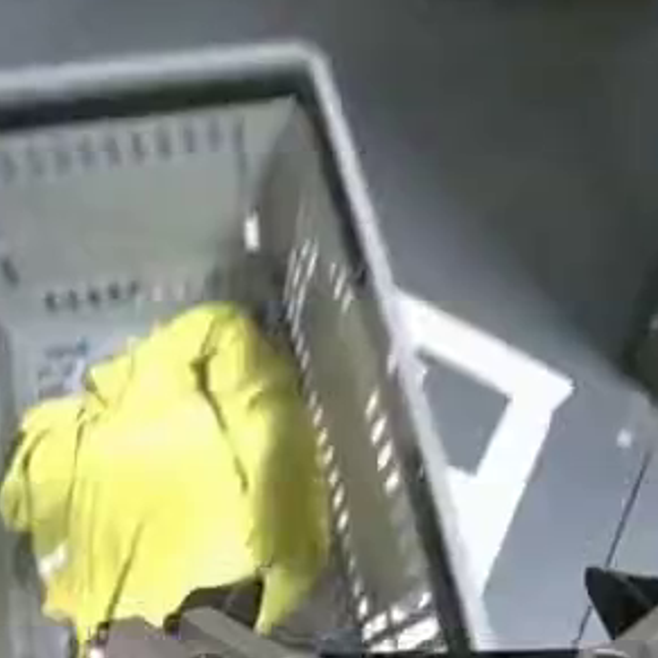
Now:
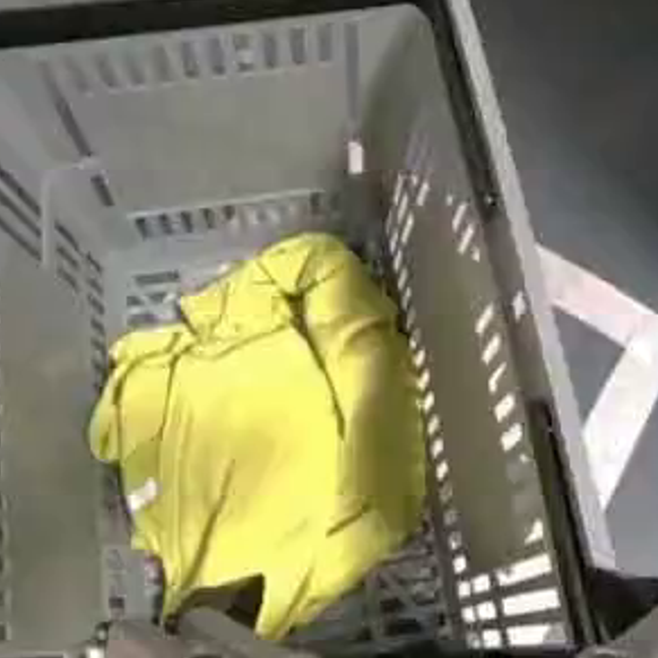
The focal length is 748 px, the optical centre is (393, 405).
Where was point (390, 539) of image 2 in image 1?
[298, 585]
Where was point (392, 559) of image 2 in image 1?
[302, 606]
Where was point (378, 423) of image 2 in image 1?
[282, 479]
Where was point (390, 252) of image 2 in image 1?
[288, 319]
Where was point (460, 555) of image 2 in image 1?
[363, 598]
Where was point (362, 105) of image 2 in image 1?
[253, 189]
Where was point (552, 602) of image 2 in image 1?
[433, 635]
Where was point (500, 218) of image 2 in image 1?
[370, 284]
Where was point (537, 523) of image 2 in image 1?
[414, 562]
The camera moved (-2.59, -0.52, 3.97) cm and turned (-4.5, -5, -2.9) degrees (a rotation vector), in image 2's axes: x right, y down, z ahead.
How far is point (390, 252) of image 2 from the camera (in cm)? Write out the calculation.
In image 1: (288, 319)
Lens distortion: small
Corrected for the turn = (288, 319) rotated by (4.5, 5, 2.9) degrees = (359, 256)
Parallax in x = 359 - 390 = -31 px
Pixels from centre = 359 - 393 = -34 px
Depth = (focal length × move right - pixels from centre × move ahead) / parallax = (748 × (-2.59) - (-34) × 3.97) / (-31) = (-1937.32 - (-134.98)) / (-31) = -1802.34 / (-31) = 58.1 cm
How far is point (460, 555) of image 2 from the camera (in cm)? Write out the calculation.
In image 1: (363, 598)
Lens distortion: small
Corrected for the turn = (363, 598) rotated by (4.5, 5, 2.9) degrees = (420, 536)
Parallax in x = 420 - 460 = -40 px
Pixels from centre = 420 - 393 = 27 px
Depth = (focal length × move right - pixels from centre × move ahead) / parallax = (748 × (-2.59) - 27 × 3.97) / (-40) = (-1937.32 - 107.19) / (-40) = -2044.51 / (-40) = 51.1 cm
